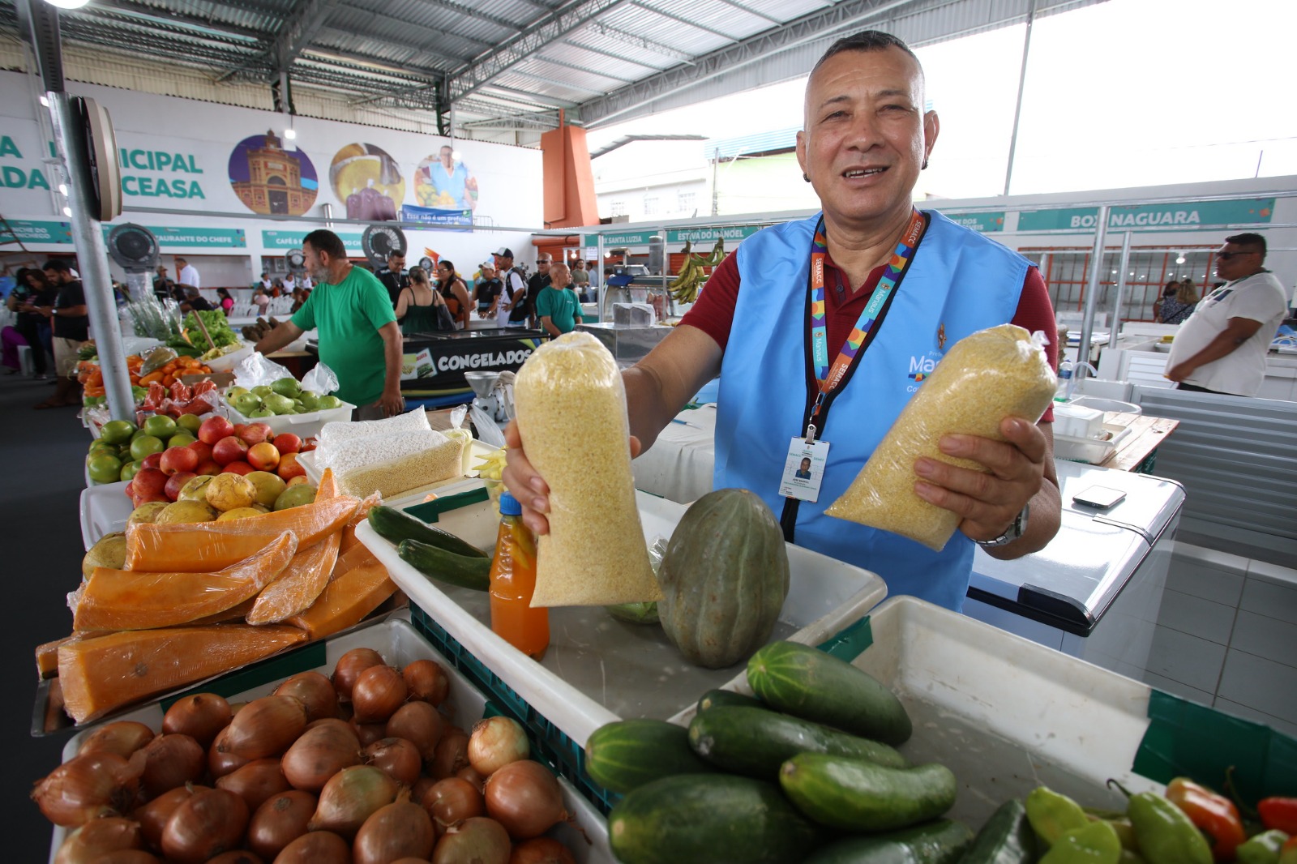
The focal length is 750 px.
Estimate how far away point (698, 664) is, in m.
0.75
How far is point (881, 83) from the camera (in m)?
0.93
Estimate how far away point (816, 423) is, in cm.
101.6
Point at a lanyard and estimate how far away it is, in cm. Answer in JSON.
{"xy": [864, 321], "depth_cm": 101.0}
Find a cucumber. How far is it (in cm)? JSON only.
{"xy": [775, 740], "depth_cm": 52.4}
